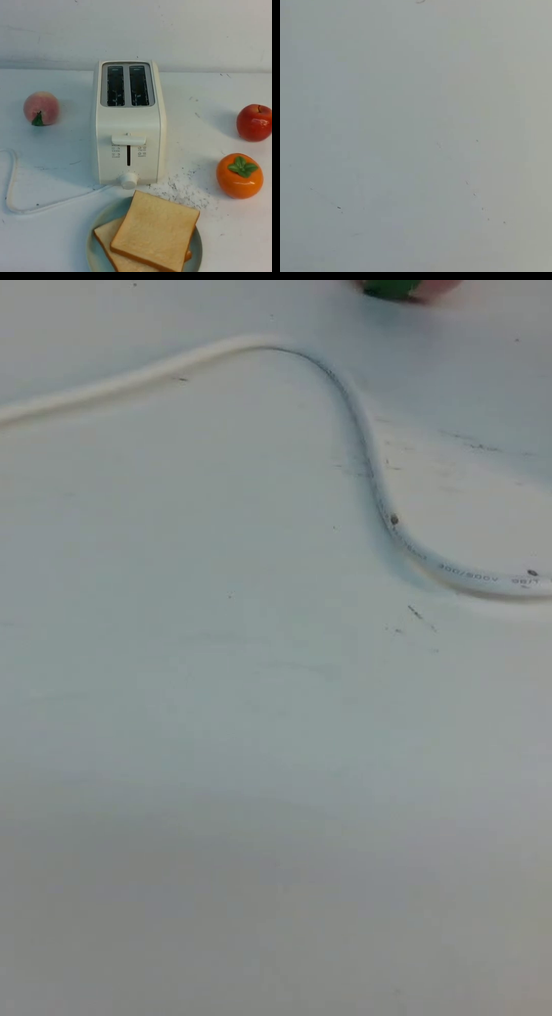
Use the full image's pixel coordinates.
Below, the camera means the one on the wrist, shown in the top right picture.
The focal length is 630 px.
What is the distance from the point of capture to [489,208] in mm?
849

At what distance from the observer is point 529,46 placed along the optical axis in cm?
77.5

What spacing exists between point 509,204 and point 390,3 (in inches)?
11.93

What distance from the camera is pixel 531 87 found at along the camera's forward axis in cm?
78.8

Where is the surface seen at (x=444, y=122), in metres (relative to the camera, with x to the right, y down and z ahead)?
(0.037, -0.017, 0.829)

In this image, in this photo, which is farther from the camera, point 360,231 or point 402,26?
point 360,231

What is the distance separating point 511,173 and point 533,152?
0.138 feet

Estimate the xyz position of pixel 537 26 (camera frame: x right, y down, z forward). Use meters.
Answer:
(0.148, -0.135, 0.766)

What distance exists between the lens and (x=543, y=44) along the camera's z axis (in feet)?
2.526

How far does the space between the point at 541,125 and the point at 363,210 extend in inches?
10.94

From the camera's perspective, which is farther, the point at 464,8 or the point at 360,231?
the point at 360,231

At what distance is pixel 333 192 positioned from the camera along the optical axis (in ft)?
2.936

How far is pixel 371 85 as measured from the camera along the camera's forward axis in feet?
2.748

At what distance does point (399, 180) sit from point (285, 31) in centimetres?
24.3

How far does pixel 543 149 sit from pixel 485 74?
0.124m

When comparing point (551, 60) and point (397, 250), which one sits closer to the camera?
point (551, 60)

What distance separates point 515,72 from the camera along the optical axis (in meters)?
0.788

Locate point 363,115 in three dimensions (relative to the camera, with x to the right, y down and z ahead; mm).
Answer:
(-69, -27, 853)

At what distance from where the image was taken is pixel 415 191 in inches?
34.16

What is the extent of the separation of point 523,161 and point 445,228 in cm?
14.8

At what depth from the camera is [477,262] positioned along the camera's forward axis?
87.5 centimetres
